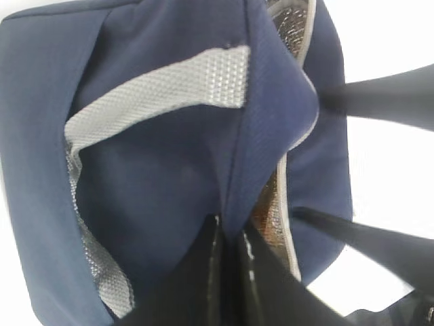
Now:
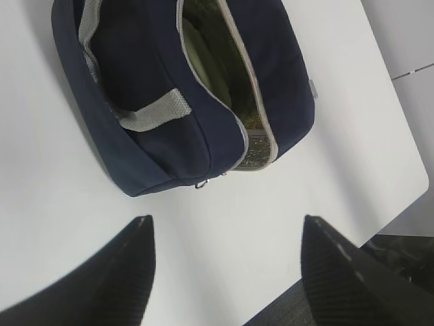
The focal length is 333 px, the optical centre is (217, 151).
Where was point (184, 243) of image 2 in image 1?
hidden
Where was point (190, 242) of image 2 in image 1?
hidden
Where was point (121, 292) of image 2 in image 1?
on the gripper
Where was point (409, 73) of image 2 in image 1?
out of view
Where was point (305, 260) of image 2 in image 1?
on the gripper
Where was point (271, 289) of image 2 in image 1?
hidden
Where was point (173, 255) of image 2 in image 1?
hidden
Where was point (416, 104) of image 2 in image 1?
out of view
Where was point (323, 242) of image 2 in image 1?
on the gripper
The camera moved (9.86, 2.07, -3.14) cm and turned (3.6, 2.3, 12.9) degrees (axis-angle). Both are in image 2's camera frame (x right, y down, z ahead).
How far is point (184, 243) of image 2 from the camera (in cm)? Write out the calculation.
Match in image 1: hidden, so can't triangulate
Depth ≈ 43.7 cm
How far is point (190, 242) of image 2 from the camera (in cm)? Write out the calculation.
Match in image 1: hidden, so can't triangulate
Depth ≈ 44.2 cm
